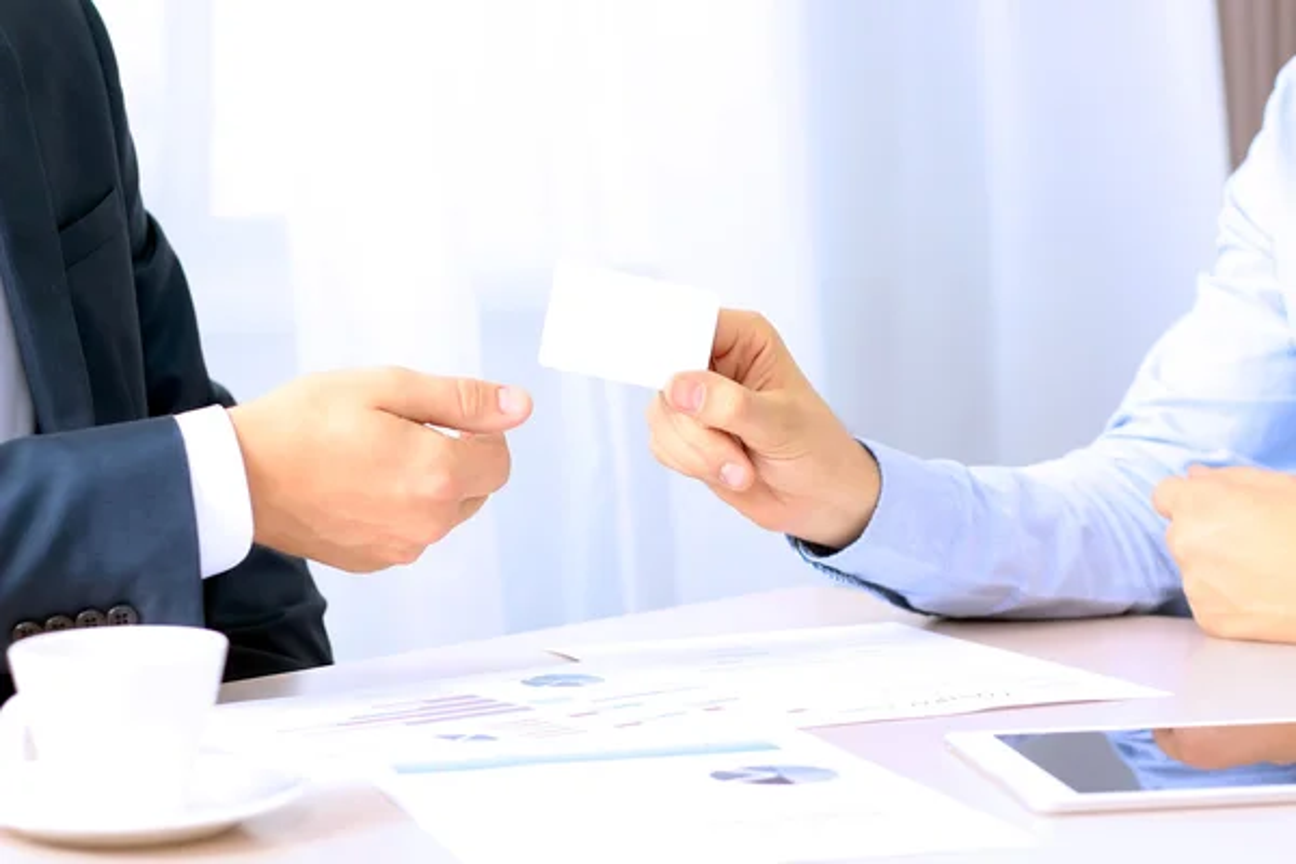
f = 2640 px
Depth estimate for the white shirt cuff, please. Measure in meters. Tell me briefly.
Measured from the camera, the white shirt cuff is 1.25m away.
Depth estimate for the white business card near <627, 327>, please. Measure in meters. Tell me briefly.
Measured from the camera, the white business card near <627, 327> is 1.30m away.
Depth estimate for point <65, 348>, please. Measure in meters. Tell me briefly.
Measured from the camera, point <65, 348> is 1.48m away.
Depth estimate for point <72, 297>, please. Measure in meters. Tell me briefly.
Measured from the camera, point <72, 297> is 1.50m away.
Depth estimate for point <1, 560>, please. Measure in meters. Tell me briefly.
Measured from the camera, point <1, 560> is 1.21m away.
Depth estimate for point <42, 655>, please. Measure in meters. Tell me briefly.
Measured from the camera, point <42, 655> is 0.97m away.
